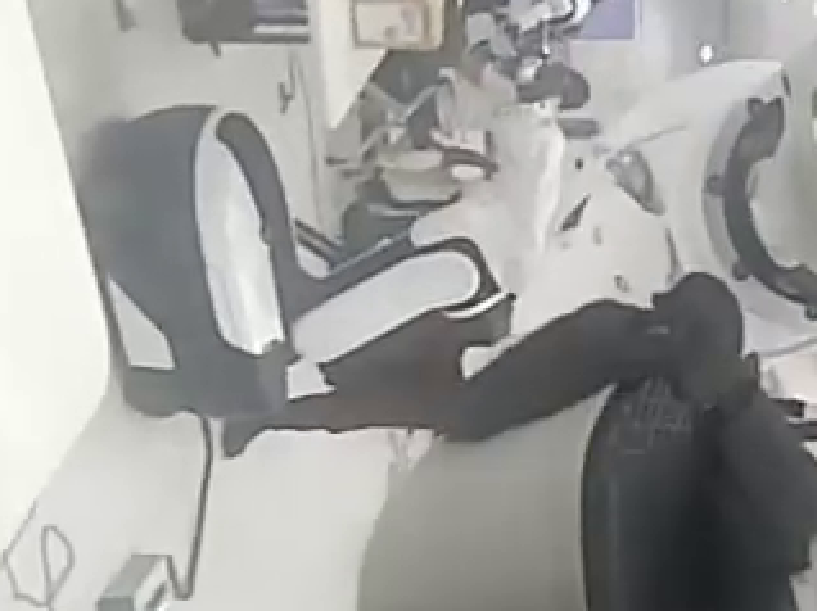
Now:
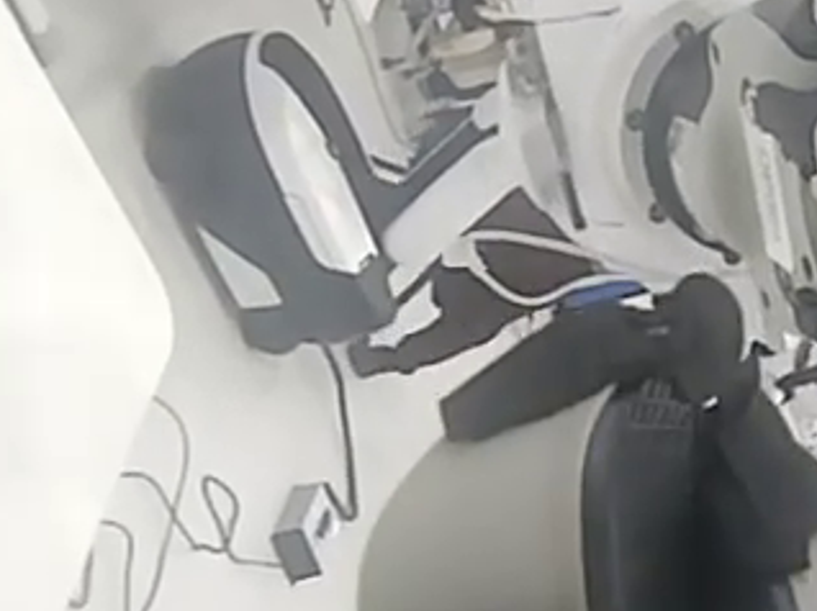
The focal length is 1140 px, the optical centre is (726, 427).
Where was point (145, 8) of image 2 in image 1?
[113, 63]
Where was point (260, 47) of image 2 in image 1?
[219, 123]
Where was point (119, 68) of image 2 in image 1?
[77, 111]
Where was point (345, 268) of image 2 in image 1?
[248, 348]
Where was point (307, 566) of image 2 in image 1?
out of view
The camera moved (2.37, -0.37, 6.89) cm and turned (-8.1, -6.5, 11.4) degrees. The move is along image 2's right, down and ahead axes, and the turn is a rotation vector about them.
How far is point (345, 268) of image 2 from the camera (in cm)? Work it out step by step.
Same point in image 1: (248, 348)
Lens distortion: small
Without the rotation = (248, 348) rotated by (8.1, 6.5, -11.4) degrees = (366, 273)
Disparity in x = 366 − 345 = 21 px
Pixels from centre = 366 − 726 = -360 px
Depth = (focal length × move right − pixels from centre × move ahead) ÷ disparity = (1140 × 2.37 − (-360) × 6.89) ÷ 21 = (2701.8 − (-2480.4)) ÷ 21 = 5182.2 ÷ 21 = 246.8 cm
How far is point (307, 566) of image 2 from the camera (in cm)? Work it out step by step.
Same point in image 1: out of view, so can't triangulate
Depth ≈ 257.6 cm
